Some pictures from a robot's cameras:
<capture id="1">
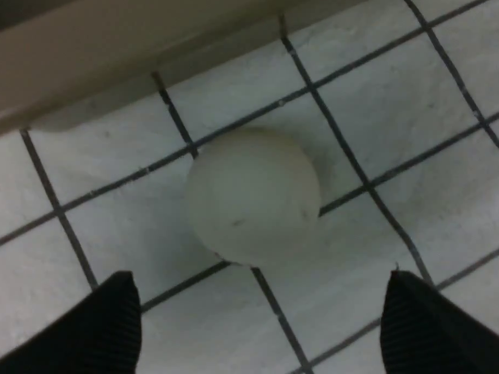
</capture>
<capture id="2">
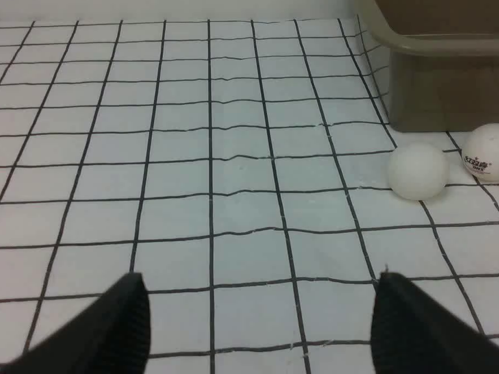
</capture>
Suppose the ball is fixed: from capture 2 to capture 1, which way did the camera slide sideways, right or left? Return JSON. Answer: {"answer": "right"}
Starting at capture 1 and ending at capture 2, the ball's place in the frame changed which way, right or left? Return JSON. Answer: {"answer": "right"}
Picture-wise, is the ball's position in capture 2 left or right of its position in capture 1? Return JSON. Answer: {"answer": "right"}
